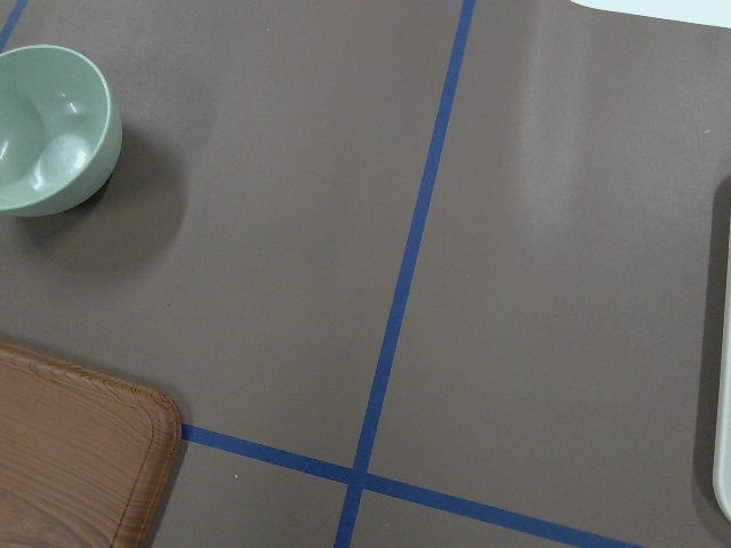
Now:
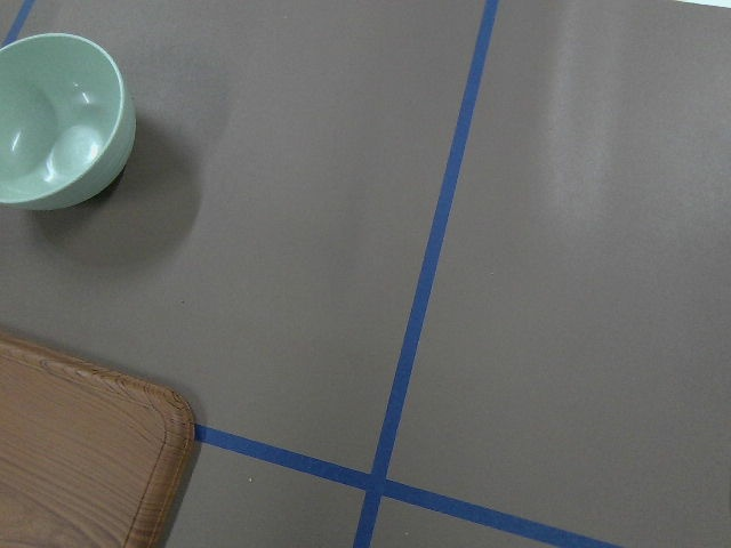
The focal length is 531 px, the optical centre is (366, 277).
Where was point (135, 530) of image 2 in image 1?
[123, 527]
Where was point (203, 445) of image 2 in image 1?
[190, 444]
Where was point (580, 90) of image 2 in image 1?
[550, 100]
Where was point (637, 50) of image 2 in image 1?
[603, 62]
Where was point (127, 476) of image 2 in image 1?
[115, 475]
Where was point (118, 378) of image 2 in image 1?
[106, 380]
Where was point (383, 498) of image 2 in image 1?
[364, 491]
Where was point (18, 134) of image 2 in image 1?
[6, 142]
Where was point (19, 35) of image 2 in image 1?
[7, 46]
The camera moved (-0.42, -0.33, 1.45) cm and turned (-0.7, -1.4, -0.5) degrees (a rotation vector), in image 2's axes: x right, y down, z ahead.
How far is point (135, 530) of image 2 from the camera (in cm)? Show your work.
Match in image 1: (123, 527)
Lens distortion: small
Corrected for the turn = (123, 527) rotated by (0.7, 1.4, 0.5) degrees = (138, 514)
Shift in y = 514 - 530 = -16 px
Pixels from centre = 514 - 277 = 237 px
Depth = (focal length * move down - pixels from centre * move ahead) / shift = (531 * (-0.33) - 237 * 1.45) / (-16) = (-175.23 - 343.65) / (-16) = -518.88 / (-16) = 32.4 cm
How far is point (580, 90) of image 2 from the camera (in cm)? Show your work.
Match in image 1: (550, 100)
Lens distortion: small
Corrected for the turn = (550, 100) rotated by (0.7, 1.4, 0.5) degrees = (567, 93)
Shift in x = 567 - 580 = -13 px
Pixels from centre = 567 - 366 = 201 px
Depth = (focal length * move right - pixels from centre * move ahead) / shift = (531 * (-0.42) - 201 * 1.45) / (-13) = (-223.02 - 291.45) / (-13) = -514.47 / (-13) = 39.6 cm
